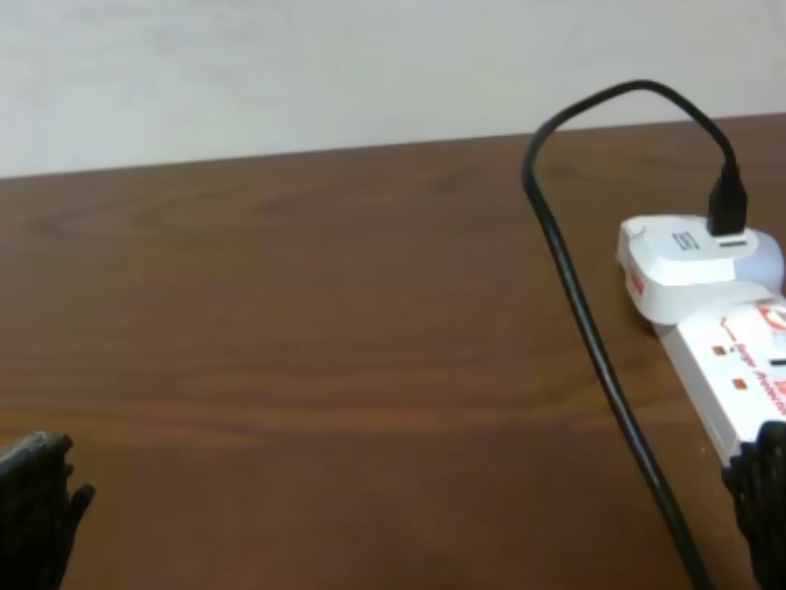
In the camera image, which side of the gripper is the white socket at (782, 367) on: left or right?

Right

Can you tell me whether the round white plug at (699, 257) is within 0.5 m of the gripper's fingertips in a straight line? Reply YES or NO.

YES

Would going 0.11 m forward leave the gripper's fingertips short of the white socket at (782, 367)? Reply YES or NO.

YES

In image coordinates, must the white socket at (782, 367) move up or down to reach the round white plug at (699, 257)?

Up

